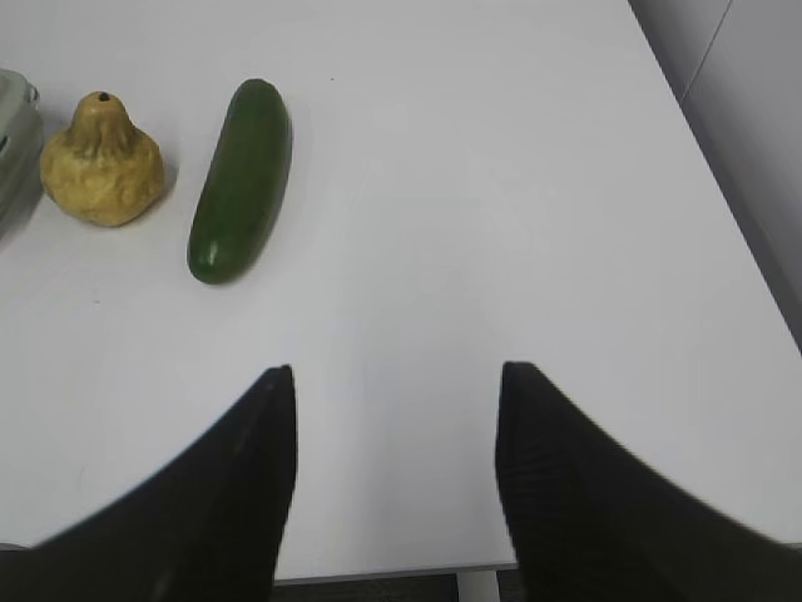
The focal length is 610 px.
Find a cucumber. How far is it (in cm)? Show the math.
Pixel: (241, 176)
Edge pixels: (208, 173), (282, 196)
Size in the image = √((282 − 208)² + (196 − 173)²) = 77 px
Real size ≈ 5.1 cm
Depth = focal length × real size / size in the image = 610 × 5.1 / 77 = 40.4 cm
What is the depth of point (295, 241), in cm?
42.7
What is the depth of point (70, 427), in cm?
34.5
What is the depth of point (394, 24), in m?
0.58
